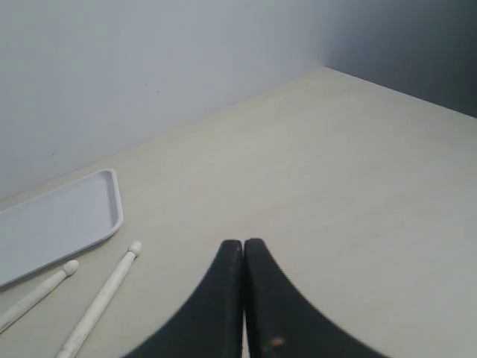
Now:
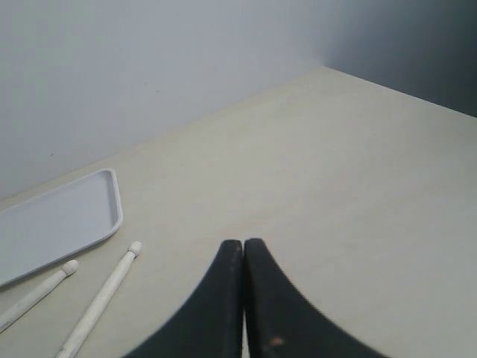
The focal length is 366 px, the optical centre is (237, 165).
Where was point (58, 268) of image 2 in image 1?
[58, 268]
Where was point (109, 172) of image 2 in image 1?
[110, 172]
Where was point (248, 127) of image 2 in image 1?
[248, 128]
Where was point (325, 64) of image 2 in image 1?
[324, 64]
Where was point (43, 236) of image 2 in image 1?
[43, 236]
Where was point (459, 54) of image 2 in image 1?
[458, 55]
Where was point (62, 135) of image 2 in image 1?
[62, 135]
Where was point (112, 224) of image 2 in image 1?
[112, 225]
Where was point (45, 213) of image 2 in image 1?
[45, 213]
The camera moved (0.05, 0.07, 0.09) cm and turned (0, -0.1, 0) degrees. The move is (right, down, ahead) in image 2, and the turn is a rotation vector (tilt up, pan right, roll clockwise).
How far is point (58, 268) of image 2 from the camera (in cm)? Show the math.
Same point in image 1: (58, 268)
Lens distortion: small
Corrected for the turn = (58, 268) rotated by (0, 0.1, 0) degrees = (59, 268)
Disparity in x = 59 - 58 = 1 px, too small to triangulate
Depth ~ 45.0 cm
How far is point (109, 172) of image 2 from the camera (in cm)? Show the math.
Same point in image 1: (110, 172)
Lens distortion: small
Corrected for the turn = (110, 172) rotated by (0, 0.1, 0) degrees = (111, 172)
Disparity in x = 111 - 109 = 2 px, too small to triangulate
Depth ~ 60.1 cm
